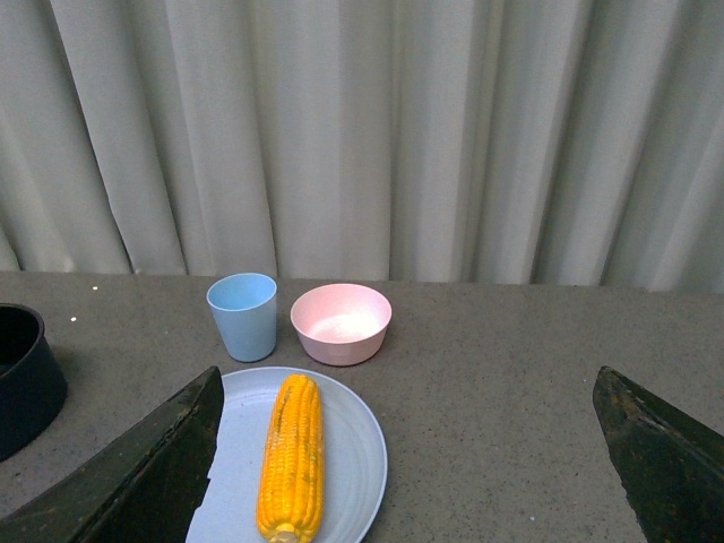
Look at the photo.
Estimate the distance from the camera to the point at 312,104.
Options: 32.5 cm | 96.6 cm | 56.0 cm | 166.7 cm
56.0 cm

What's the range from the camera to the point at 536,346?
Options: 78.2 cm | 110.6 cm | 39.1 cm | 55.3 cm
55.3 cm

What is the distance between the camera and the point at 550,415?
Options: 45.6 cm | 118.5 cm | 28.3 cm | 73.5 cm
45.6 cm

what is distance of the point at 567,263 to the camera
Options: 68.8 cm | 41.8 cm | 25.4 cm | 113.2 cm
68.8 cm

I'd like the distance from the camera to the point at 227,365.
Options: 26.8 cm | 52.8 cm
52.8 cm

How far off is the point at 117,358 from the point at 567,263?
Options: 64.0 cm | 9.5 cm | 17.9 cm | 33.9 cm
64.0 cm

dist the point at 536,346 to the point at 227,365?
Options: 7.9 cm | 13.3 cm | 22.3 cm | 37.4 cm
37.4 cm

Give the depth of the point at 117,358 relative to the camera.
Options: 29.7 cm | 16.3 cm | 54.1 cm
54.1 cm

